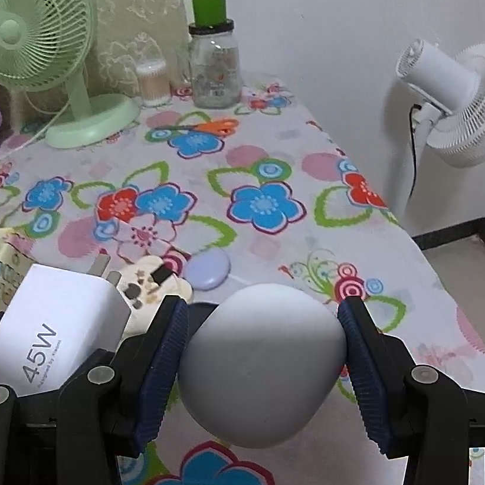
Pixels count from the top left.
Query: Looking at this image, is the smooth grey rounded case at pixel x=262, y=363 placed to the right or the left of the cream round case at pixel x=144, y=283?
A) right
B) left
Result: A)
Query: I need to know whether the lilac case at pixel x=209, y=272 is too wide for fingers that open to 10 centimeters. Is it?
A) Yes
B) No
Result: B)
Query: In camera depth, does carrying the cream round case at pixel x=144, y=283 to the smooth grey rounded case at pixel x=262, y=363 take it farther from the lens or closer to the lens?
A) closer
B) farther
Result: A)
